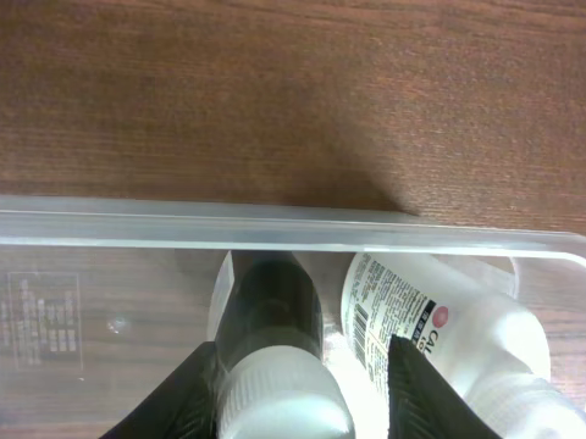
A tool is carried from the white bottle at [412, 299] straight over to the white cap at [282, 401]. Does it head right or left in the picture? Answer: left
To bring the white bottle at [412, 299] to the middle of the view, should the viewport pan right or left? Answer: right
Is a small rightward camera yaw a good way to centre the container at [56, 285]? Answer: no
